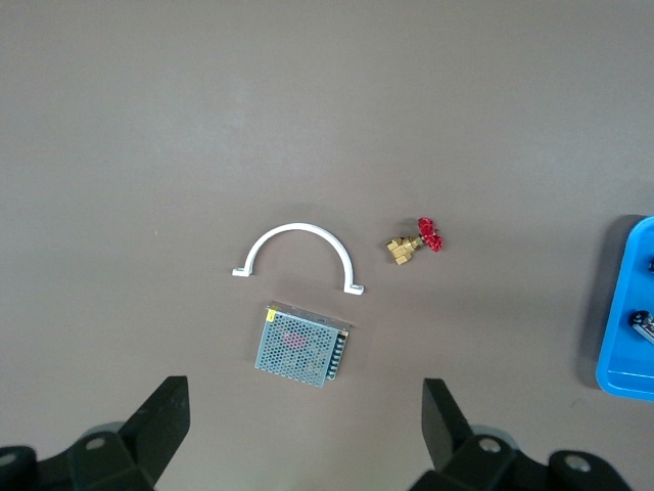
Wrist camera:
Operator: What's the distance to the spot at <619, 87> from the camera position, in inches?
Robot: 20.8 in.
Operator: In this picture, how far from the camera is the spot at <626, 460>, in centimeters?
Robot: 61.2 cm.
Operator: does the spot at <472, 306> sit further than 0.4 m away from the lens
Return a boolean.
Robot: True
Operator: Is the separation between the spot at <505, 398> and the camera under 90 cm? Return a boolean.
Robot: True
